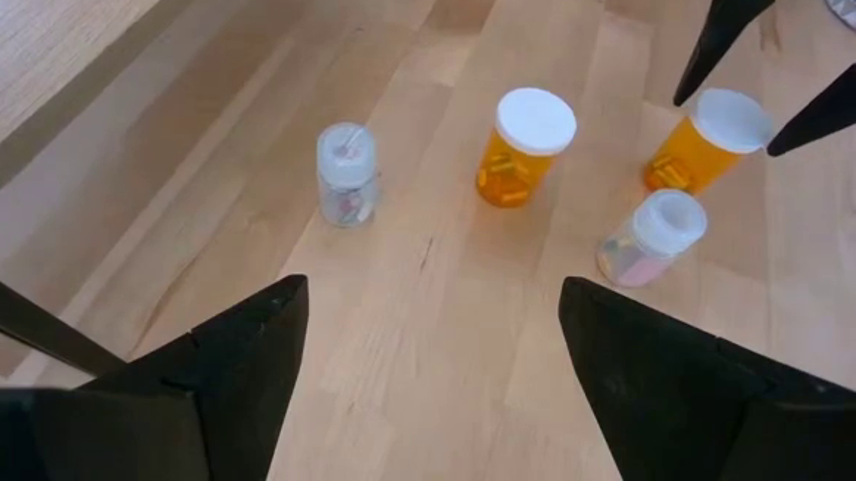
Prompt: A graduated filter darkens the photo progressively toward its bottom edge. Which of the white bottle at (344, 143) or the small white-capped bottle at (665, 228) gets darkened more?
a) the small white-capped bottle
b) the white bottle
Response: a)

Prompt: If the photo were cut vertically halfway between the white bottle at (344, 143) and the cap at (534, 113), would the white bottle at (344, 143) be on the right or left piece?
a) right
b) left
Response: b)

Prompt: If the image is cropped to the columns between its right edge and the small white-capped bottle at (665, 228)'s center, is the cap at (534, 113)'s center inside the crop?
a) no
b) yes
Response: a)

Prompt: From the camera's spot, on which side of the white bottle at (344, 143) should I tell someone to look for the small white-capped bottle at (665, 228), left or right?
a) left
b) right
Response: b)

